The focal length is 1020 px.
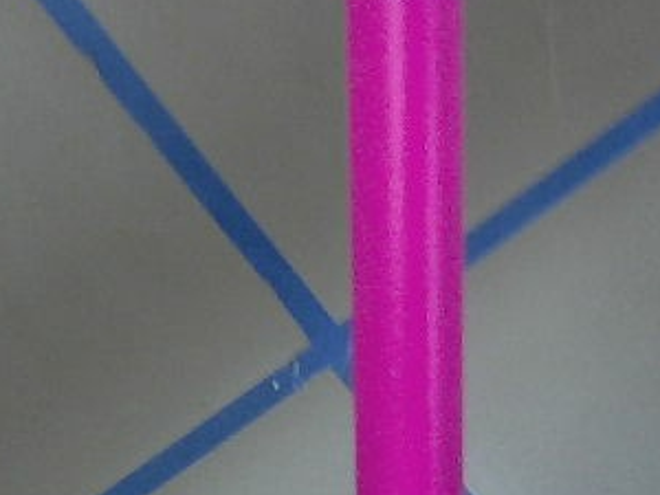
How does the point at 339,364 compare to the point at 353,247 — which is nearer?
the point at 353,247

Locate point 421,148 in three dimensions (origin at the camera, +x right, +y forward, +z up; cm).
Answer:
(1.2, 13.2, 1.3)

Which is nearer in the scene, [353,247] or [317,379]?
[353,247]

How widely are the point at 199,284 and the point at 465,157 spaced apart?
0.303 ft

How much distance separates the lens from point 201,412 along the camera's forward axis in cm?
33.8

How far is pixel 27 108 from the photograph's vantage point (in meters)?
0.302

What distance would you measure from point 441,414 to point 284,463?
21.5 cm

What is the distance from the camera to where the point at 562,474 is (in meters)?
0.355

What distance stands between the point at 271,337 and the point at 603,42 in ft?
0.454

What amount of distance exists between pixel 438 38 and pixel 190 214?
0.637 ft

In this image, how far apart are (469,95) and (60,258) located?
0.136 metres

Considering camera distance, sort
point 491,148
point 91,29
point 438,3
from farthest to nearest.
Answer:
point 491,148 > point 91,29 > point 438,3

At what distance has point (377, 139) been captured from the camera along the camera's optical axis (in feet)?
0.438

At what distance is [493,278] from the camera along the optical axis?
330mm

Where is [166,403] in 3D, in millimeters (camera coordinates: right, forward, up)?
(-54, 336, -51)

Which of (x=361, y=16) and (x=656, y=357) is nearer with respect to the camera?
(x=361, y=16)

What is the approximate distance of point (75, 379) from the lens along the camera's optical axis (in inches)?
13.04

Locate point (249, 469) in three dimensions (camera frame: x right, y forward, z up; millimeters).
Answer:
(-27, 346, -75)

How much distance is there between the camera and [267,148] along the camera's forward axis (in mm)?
311

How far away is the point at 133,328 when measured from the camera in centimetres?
32.7

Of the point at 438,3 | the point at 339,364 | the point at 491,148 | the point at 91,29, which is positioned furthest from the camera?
the point at 339,364

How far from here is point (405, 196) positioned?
13.3 cm

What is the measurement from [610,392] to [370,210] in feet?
0.770
